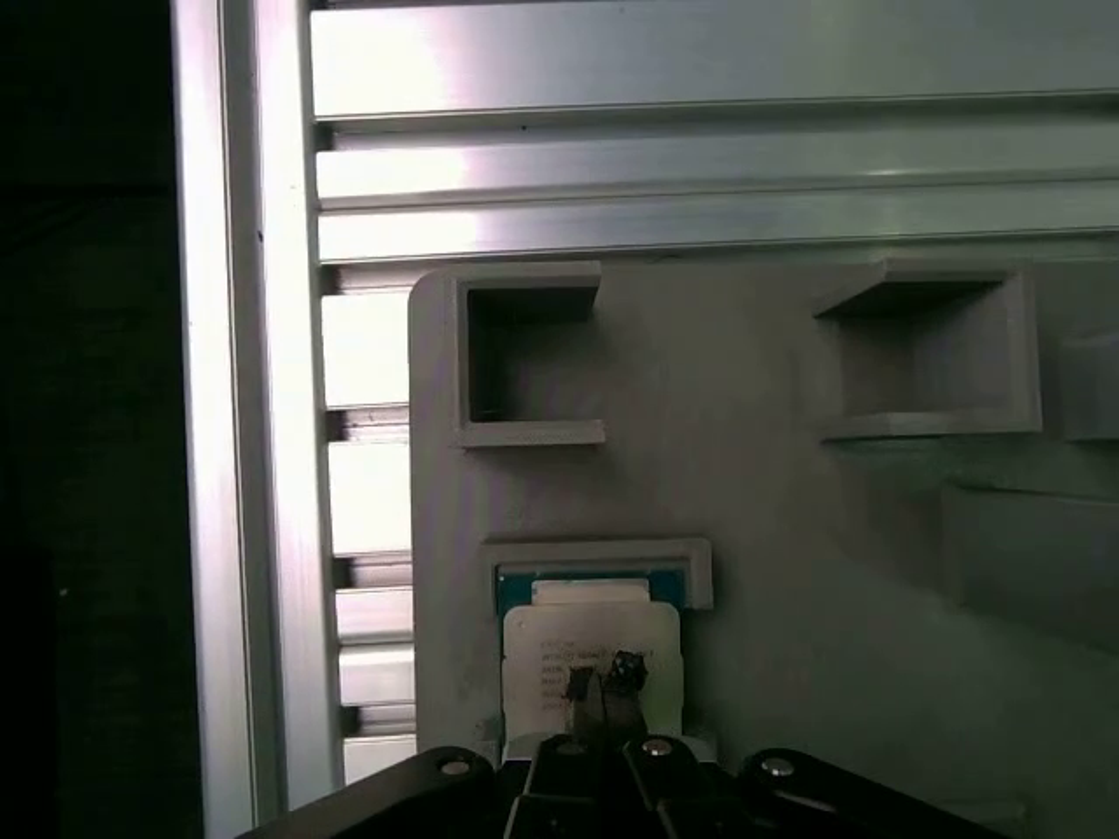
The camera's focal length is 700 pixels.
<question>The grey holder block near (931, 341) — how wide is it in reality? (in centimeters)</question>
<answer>4.9cm</answer>
